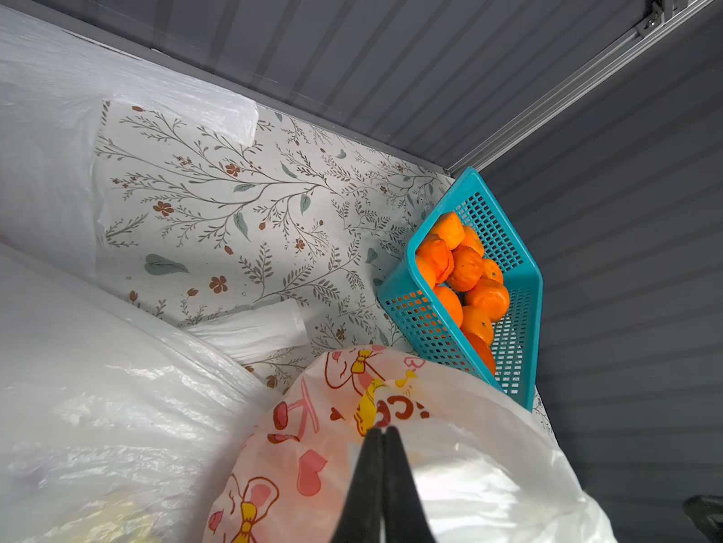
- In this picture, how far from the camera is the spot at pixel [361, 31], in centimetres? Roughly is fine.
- Roughly 41 centimetres from the viewpoint.
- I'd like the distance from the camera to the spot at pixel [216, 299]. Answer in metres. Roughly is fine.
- Somewhere near 0.29 metres.
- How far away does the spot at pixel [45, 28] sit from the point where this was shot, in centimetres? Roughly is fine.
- Estimated at 26 centimetres.
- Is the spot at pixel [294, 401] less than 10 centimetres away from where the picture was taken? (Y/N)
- N
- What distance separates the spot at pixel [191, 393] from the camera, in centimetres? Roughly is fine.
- Close to 24 centimetres.
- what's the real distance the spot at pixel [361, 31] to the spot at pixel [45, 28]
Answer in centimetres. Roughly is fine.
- That's roughly 32 centimetres.
